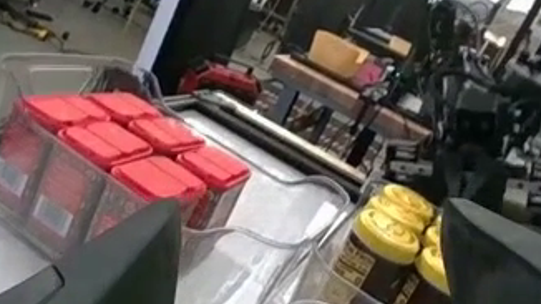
How far into the scene is the red boxy spice container at pixel (221, 170), counting from the camera? Give it in inches. Return JSON.
Answer:
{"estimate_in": 16.7}
Which way must you shift to be aligned with the red spice box at pixel (43, 113): left or right? Return JSON.
Answer:
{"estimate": "left"}
In this wrist-cam shot, is the red boxy spice container at pixel (221, 170) right of the fingers? Return JSON.
Answer:
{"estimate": false}
How much reach is still needed along the approach axis to get level with the red spice box at pixel (43, 113)? Give it in inches. Return JSON.
Answer:
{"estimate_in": 10.3}
